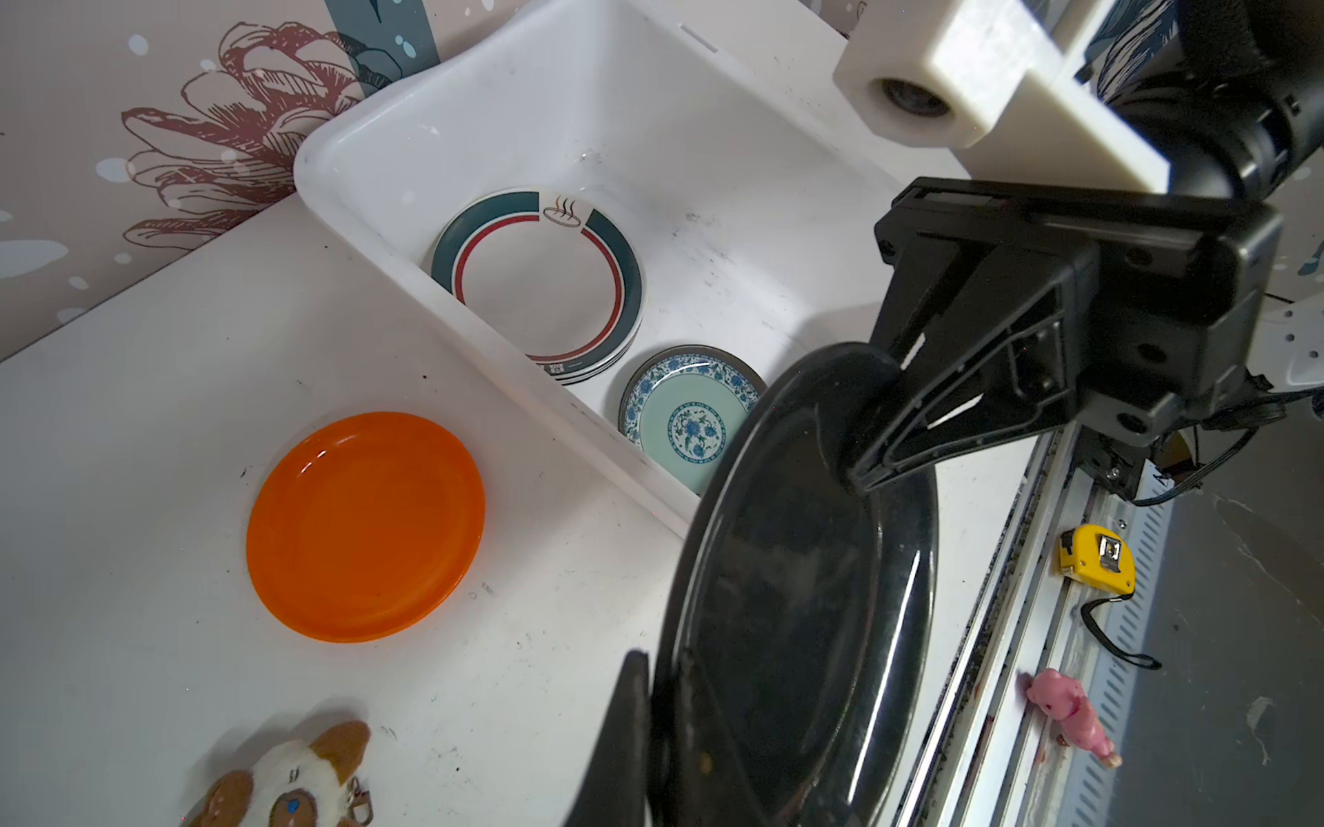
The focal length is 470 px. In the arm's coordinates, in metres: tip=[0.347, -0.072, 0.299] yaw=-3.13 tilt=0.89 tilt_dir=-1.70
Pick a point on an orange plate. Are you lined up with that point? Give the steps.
Orange plate: at (365, 524)
Spot straight below the gripper: (654, 673)
Gap right in the image ~ -0.166 m
Gap up in the image ~ 0.072 m
Image right, in the arm's axes = (cos(yaw), sin(yaw)) = (cos(-3.13), sin(-3.13)) = (-1.000, -0.012)
Image up, in the arm's axes = (-sin(yaw), cos(yaw)) = (0.012, -1.000)
Move = gap right * image right + gap up * image up = -0.166 * (-1.000, -0.012) + 0.072 * (0.012, -1.000) = (0.167, -0.070) m
Target = tip + move = (0.347, -0.072) + (0.167, -0.070) = (0.514, -0.142) m
Length of the move = sqrt(0.167**2 + (-0.070)**2) = 0.181 m
Lined up (within 0.02 m)? 0.181 >= 0.02, so no
